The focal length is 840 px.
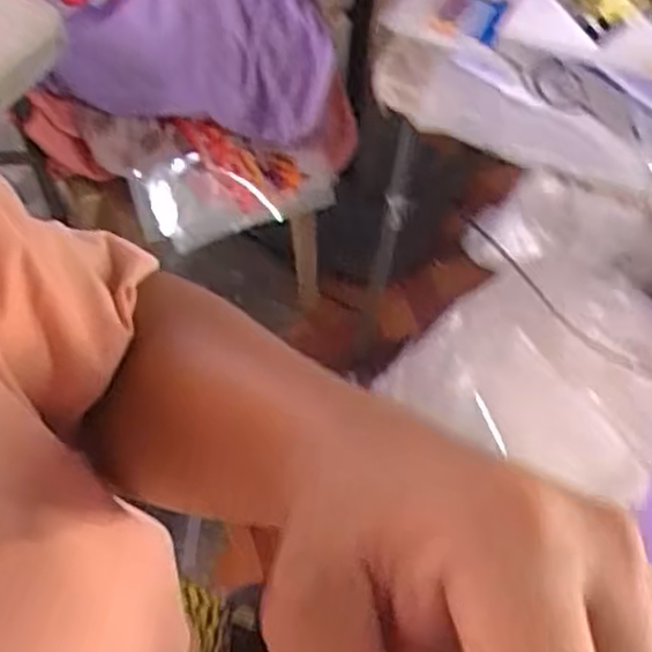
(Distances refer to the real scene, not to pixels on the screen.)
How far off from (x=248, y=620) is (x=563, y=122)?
92.1 centimetres

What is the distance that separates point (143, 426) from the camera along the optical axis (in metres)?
0.345

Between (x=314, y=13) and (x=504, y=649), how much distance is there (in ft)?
4.208

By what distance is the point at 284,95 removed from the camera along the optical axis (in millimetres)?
1276

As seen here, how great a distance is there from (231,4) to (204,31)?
0.074 metres

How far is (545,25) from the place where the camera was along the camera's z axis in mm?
869

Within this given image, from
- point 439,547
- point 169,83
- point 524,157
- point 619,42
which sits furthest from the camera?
point 169,83

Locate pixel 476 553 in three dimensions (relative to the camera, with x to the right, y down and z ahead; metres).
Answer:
(0.029, 0.044, 0.166)

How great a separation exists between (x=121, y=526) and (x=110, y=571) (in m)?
0.021

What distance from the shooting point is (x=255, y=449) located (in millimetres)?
291

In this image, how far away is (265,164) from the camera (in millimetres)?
1279

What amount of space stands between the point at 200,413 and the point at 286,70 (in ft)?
3.433

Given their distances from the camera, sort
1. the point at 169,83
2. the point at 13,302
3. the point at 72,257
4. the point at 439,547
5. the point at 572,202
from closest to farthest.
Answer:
the point at 439,547 → the point at 13,302 → the point at 72,257 → the point at 169,83 → the point at 572,202

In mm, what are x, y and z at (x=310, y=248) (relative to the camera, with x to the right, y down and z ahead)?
(-24, -125, 1358)

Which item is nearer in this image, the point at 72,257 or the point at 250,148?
the point at 72,257

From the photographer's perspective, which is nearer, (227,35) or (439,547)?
(439,547)

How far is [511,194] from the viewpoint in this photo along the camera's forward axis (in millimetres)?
1763

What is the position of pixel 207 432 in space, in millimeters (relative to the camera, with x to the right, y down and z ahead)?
(-45, 40, 319)

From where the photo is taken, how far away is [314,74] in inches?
51.03

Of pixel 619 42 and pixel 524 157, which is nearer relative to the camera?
pixel 619 42

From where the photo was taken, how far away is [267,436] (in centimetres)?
28.5

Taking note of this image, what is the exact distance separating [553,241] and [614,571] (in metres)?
1.573

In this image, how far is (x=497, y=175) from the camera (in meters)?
1.758
